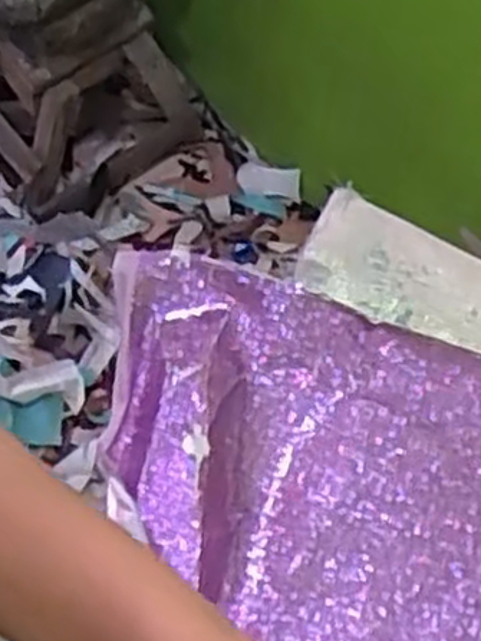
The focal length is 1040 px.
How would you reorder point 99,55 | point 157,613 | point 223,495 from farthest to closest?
point 99,55 > point 223,495 > point 157,613

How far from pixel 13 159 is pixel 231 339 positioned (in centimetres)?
88.7

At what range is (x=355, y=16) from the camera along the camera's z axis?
1.359m

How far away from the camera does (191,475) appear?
0.562 m

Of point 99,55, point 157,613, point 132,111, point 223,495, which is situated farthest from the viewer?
point 132,111

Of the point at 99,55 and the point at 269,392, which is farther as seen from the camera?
the point at 99,55

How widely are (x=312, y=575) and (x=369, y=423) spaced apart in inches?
3.55

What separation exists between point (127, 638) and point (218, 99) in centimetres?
131.3

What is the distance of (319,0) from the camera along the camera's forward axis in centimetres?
137.5

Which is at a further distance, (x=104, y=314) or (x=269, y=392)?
(x=104, y=314)

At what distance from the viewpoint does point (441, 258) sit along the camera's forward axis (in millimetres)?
666

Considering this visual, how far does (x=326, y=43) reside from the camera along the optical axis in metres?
1.404

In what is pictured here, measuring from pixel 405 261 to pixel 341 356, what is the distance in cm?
9.1

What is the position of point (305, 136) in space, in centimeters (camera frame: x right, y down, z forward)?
(9.4, -26.8, 151.0)

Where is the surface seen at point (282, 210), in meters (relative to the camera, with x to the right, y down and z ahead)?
(0.061, -0.164, 1.542)

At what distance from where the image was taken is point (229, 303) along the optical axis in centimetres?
60.2

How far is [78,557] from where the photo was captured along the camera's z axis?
0.365 metres

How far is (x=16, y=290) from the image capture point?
57.62 inches

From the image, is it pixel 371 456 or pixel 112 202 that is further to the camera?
pixel 112 202

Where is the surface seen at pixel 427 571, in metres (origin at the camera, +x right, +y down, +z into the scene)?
(0.099, 0.134, 0.583)

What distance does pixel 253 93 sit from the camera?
1.533 meters

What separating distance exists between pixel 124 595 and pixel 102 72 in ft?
3.385

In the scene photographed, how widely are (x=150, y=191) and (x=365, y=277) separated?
94.9 centimetres
